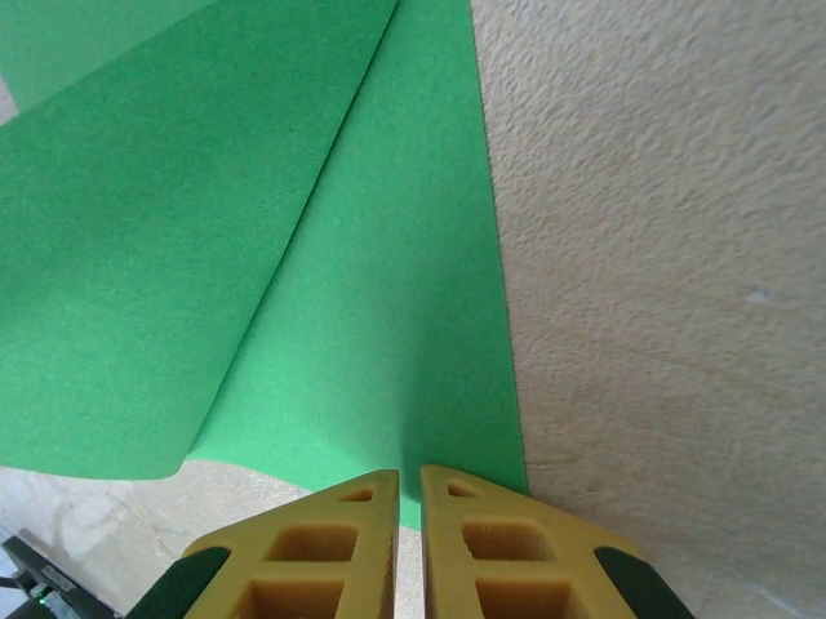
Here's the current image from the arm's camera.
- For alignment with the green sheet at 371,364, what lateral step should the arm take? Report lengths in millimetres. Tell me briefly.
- Should be 7 millimeters left.
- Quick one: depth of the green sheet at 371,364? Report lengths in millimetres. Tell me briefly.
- Looks like 84 millimeters.
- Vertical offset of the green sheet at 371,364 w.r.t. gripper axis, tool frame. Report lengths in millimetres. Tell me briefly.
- 26 millimeters up in the tool frame.
